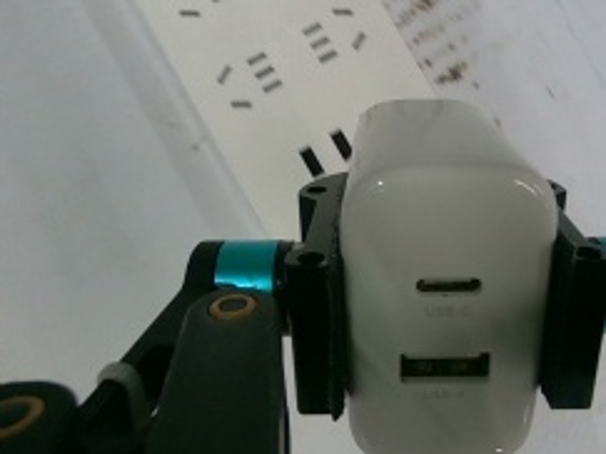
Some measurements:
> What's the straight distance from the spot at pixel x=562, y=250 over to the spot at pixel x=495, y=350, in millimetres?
19 mm
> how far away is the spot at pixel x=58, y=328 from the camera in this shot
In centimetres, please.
24.7 cm
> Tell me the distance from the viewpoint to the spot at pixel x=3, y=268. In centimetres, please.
25.0 cm
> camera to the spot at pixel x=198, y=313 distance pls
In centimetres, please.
7.5 cm
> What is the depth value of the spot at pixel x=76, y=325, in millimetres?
247 mm
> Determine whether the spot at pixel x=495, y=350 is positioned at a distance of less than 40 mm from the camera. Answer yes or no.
no
